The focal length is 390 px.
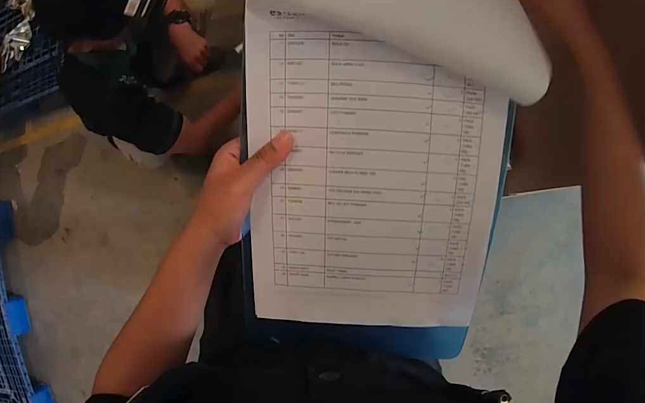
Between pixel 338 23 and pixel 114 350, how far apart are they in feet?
1.13

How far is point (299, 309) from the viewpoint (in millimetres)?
363

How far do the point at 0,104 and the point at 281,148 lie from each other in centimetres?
175.1

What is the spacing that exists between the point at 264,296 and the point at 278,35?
0.23m

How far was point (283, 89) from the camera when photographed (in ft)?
0.98

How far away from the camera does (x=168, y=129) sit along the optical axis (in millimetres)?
903

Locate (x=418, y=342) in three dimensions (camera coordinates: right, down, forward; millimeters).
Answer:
(98, 144, 373)

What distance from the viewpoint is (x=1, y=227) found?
4.402ft

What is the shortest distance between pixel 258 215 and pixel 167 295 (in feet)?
0.36

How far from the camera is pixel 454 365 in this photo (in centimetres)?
137.7

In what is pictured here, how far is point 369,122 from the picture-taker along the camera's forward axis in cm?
30.2

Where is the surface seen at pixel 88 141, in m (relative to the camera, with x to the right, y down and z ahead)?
(-1.000, -0.256, 1.443)

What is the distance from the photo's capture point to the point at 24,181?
55.97 inches

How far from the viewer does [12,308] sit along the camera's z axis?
4.295 feet

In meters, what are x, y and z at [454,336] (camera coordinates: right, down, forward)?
(0.134, 0.139, 0.369)

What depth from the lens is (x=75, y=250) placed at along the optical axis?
143.1 centimetres

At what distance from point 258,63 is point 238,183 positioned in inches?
3.74
